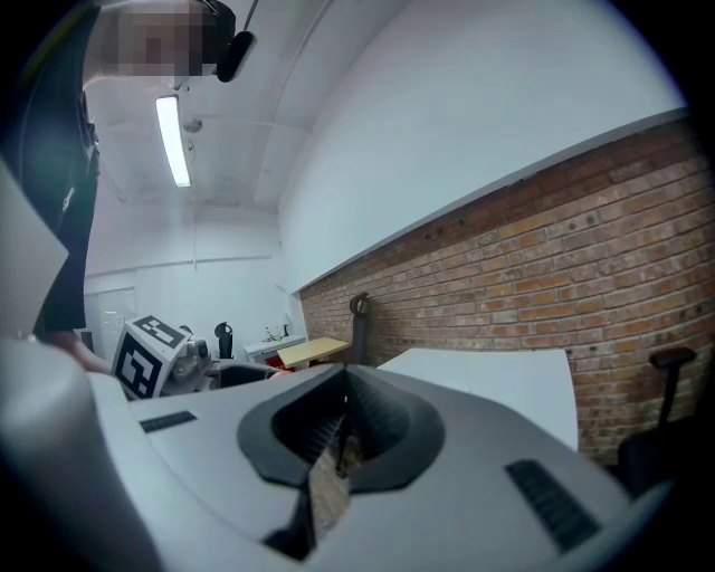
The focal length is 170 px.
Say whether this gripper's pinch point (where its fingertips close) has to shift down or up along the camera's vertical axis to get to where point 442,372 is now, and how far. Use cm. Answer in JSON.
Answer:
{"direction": "down", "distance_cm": 31.6}

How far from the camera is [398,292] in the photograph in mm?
1083

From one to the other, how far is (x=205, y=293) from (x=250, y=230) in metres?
1.192

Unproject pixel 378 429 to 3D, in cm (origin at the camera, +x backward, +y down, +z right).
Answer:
(-7.2, 7.6, 1.1)

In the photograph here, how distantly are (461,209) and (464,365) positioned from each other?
2.402 feet

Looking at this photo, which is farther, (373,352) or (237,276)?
(237,276)

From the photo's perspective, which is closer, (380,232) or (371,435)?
(371,435)

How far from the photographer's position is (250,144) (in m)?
1.491

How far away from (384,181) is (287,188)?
2.221m

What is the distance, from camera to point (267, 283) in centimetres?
241.1

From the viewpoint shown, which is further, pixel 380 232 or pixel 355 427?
pixel 380 232

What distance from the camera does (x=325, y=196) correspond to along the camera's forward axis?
58.68 inches

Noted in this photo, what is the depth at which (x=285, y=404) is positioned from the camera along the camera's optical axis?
61 millimetres

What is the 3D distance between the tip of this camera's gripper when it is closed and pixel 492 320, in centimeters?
83.1

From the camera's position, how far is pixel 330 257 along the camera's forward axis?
149.0 cm

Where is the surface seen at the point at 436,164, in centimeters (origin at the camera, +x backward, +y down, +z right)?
(-65.9, -56.8, 37.7)

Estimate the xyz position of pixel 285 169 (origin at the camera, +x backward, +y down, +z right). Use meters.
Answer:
(-2.022, -1.637, -1.008)

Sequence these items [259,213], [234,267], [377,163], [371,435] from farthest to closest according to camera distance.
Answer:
[259,213] > [234,267] > [377,163] > [371,435]

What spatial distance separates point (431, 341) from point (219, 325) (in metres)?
2.162

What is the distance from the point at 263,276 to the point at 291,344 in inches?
44.53

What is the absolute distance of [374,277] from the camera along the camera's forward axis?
1247mm

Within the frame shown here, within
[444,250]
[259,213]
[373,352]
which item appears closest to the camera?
[444,250]

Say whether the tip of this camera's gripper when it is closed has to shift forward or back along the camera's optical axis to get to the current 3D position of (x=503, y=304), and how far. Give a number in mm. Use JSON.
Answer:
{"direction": "forward", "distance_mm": 497}

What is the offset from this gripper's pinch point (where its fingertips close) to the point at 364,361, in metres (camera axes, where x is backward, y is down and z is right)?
(-0.878, 0.420, 0.057)

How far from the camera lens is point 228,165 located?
5.446ft

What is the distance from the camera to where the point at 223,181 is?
6.141 ft

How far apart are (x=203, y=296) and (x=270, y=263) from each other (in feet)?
3.616
